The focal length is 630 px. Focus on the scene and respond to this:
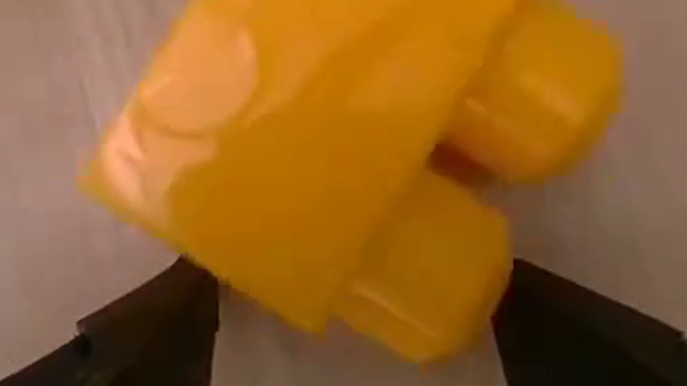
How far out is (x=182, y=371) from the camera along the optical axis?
8.1 centimetres

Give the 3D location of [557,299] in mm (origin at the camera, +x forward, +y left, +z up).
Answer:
(90, -30, -15)

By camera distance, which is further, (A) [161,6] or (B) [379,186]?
(A) [161,6]

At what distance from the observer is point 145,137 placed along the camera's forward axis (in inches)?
3.13

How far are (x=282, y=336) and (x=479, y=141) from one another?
0.050m

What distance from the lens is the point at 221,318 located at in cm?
11.3

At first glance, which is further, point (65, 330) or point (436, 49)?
point (65, 330)

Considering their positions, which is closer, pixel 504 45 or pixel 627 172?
pixel 504 45

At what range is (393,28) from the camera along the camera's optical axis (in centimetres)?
8.1

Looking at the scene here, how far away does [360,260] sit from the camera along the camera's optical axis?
0.276 ft

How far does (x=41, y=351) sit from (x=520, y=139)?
8.9cm

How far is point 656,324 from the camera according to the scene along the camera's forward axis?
0.272 ft

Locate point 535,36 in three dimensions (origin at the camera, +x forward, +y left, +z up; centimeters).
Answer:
(8.7, -2.6, 2.1)

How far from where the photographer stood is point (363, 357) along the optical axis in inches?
4.49

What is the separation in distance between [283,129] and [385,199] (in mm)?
16

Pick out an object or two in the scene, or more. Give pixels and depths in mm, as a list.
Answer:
- yellow brick (315,125): 81 mm

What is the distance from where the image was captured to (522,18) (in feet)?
0.285

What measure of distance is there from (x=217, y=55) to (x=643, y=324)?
6.4 centimetres
